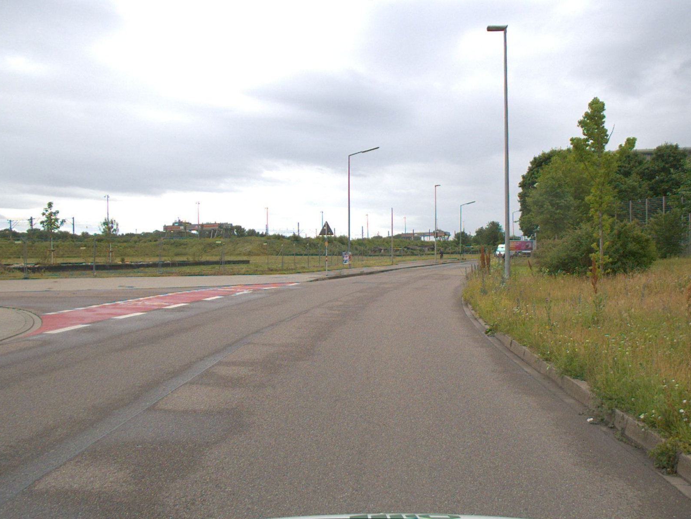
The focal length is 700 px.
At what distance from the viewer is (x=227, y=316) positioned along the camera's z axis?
1487 cm

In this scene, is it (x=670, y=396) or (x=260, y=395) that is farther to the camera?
(x=260, y=395)

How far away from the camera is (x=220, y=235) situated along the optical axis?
131ft

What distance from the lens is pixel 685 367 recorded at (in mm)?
5466

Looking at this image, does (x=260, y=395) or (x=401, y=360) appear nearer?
(x=260, y=395)

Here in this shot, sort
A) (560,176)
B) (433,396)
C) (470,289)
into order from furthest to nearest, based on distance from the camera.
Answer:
1. (560,176)
2. (470,289)
3. (433,396)

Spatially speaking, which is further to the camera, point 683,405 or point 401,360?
point 401,360

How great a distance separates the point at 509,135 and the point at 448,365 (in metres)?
14.6

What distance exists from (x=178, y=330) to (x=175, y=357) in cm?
316

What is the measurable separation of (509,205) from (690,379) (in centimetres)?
1681

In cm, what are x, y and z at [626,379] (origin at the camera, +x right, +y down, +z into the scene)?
(253, 103, 621)

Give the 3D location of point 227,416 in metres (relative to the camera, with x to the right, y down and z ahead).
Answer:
(-1.03, 1.31, 6.15)

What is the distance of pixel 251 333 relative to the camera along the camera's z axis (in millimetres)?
11979

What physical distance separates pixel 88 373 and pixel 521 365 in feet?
17.2

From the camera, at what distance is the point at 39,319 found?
47.6 ft

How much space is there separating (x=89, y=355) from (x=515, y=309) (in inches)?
263

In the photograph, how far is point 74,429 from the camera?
5669 millimetres

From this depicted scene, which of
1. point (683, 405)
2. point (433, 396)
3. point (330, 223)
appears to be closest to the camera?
point (683, 405)

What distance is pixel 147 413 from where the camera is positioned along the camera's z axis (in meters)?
6.13

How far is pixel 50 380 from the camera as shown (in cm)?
775

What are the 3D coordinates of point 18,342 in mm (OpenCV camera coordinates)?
(-5048, 1213, 10940)

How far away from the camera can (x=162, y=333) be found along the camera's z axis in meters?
12.0

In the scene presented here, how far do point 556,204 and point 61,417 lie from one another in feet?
166
